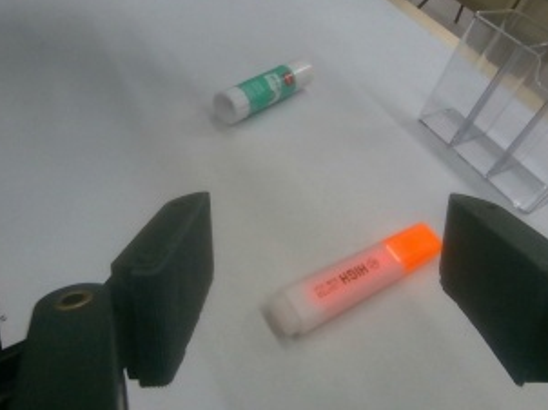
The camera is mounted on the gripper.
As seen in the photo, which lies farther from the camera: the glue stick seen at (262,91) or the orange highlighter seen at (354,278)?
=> The farther one is the glue stick.
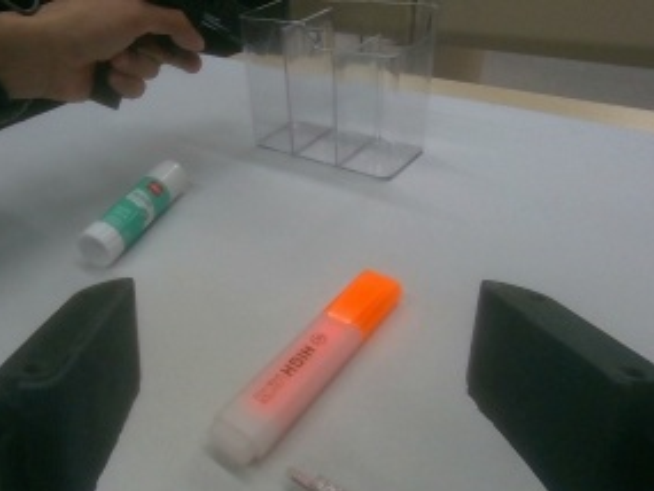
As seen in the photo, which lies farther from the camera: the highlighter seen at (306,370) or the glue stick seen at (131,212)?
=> The farther one is the glue stick.
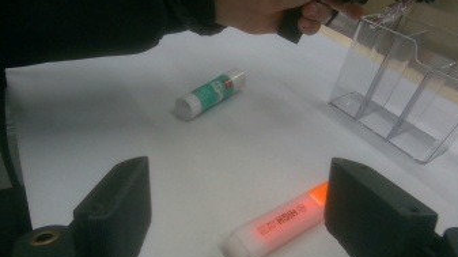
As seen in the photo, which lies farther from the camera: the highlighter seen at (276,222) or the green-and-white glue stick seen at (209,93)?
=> The farther one is the green-and-white glue stick.
